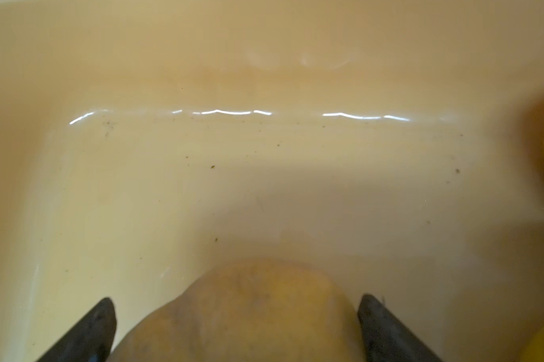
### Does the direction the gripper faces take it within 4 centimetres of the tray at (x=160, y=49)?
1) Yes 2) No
2

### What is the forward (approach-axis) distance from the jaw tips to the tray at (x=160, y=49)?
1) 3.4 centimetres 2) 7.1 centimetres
2

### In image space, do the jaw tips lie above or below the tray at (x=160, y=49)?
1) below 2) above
1

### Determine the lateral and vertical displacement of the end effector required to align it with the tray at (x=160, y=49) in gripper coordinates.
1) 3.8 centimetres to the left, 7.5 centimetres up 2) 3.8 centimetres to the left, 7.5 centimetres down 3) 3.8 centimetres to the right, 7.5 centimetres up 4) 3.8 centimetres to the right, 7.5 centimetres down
1

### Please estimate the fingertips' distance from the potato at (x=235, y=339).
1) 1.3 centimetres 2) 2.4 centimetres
2

